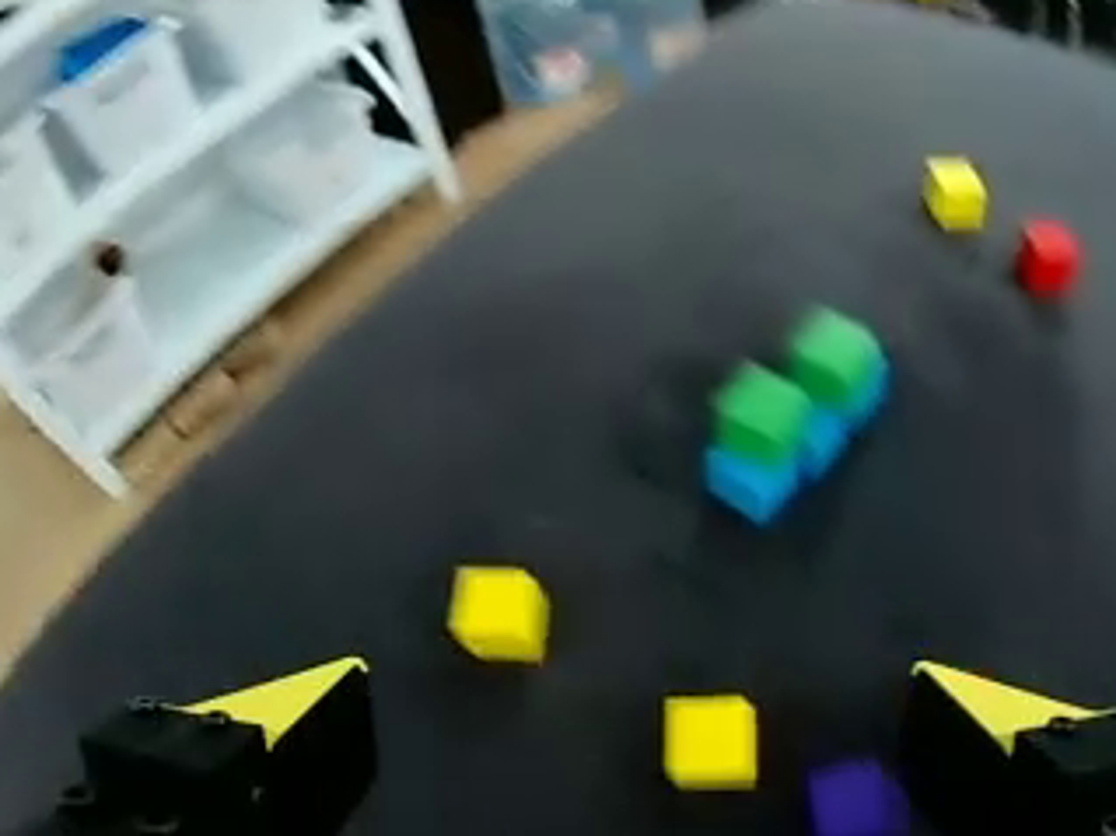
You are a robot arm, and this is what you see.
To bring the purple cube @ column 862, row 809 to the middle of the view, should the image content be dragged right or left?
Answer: left
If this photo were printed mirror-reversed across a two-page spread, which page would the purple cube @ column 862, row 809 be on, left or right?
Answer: left
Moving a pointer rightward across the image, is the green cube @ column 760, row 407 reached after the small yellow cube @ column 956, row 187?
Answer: no
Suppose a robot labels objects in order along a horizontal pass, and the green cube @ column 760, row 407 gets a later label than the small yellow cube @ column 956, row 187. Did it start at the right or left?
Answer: right
